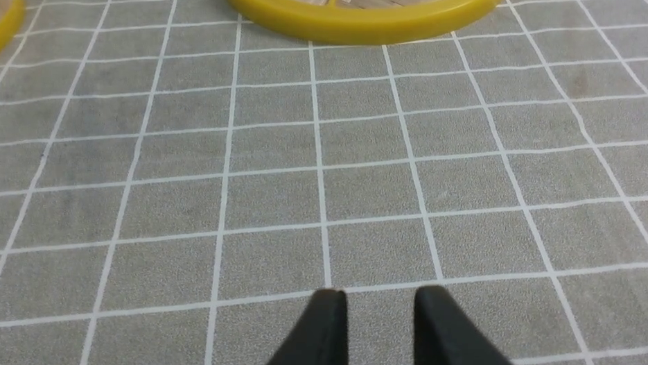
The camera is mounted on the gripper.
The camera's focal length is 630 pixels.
**Question:** What's the camera depth reading for point column 38, row 18 (centimetres)? Format: JSON
**Answer:** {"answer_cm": 45.8}

**Question:** Between point column 38, row 18 and point column 22, row 66, how far is it (centimetres)? Format: JSON
**Answer:** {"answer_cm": 6.2}

**Question:** Which one is closer to the lens, point column 184, row 185 or point column 22, row 66, in this image? Format: JSON
**Answer:** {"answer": "point column 184, row 185"}

**Question:** Next: point column 228, row 233 or point column 170, row 119, which is closer to the camera? Format: JSON
**Answer:** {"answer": "point column 228, row 233"}

**Question:** Measure the straight-line distance from point column 494, row 15 to point column 263, row 244. I need it in centimetres. Format: JSON
**Answer:** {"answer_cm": 25.1}

